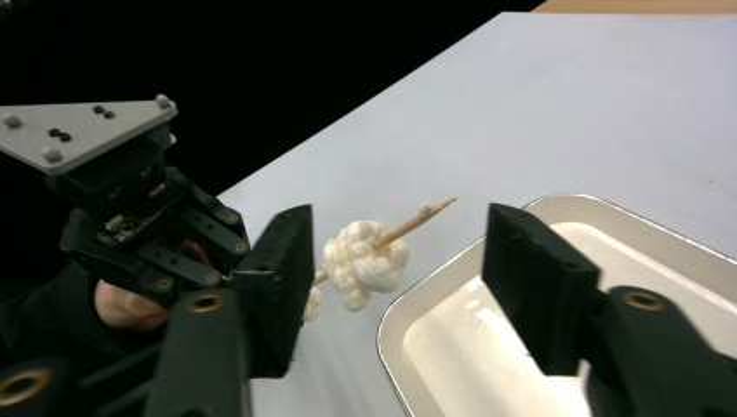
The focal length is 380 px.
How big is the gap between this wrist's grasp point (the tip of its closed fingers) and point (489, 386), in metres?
0.110

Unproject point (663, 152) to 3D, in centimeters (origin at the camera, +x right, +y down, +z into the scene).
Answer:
(18.3, -3.5, 23.2)

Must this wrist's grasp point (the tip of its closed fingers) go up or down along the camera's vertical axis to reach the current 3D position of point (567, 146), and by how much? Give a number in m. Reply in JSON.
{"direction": "up", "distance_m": 0.051}

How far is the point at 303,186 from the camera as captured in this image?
0.410 metres

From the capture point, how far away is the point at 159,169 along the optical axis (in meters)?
0.206

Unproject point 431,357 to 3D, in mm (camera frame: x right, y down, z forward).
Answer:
(34, 79, 199)

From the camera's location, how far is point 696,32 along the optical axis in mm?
304

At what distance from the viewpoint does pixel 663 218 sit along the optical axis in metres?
0.200

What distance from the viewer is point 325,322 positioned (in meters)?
0.252

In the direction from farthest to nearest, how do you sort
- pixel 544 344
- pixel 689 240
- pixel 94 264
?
pixel 94 264
pixel 689 240
pixel 544 344

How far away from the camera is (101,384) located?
61mm

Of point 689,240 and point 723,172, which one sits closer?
point 689,240

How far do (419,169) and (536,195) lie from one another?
0.110m

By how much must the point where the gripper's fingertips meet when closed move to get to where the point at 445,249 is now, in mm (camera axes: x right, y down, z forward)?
(43, 21, 140)

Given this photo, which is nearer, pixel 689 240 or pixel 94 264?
pixel 689 240

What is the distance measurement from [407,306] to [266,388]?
102 millimetres

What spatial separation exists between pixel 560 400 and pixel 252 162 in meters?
1.103

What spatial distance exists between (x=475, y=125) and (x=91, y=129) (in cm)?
28.9

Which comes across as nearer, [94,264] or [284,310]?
[284,310]

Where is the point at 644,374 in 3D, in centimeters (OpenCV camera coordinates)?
(3.6, 2.2, 4.9)

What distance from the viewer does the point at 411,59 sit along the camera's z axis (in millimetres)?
1143

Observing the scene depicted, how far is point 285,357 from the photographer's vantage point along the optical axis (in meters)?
0.078

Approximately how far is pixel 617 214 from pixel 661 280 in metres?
0.041

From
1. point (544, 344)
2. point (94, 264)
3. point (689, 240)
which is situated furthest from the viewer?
point (94, 264)

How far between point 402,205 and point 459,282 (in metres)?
0.099

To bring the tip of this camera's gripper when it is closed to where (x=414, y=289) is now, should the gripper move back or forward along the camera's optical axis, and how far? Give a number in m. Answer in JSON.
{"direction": "forward", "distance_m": 0.108}

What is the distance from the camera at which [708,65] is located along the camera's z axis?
271 millimetres
